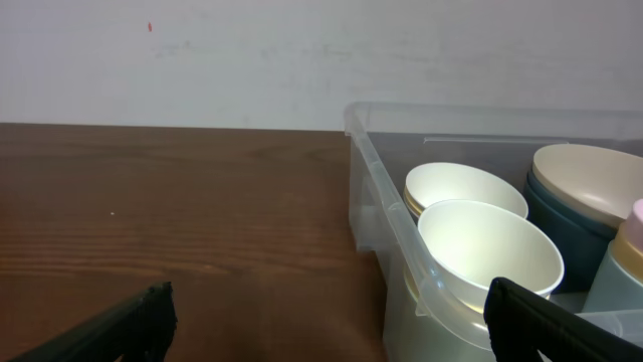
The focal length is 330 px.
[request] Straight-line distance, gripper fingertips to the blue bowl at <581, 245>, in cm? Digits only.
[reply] 30.4
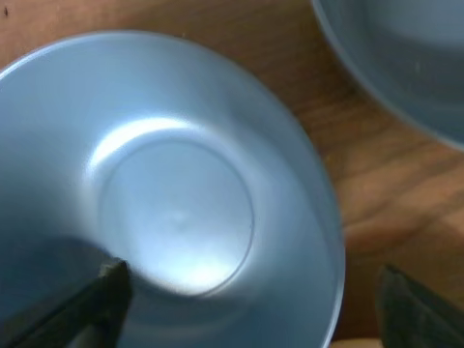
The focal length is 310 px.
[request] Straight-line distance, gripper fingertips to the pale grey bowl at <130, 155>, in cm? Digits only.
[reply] 12.2
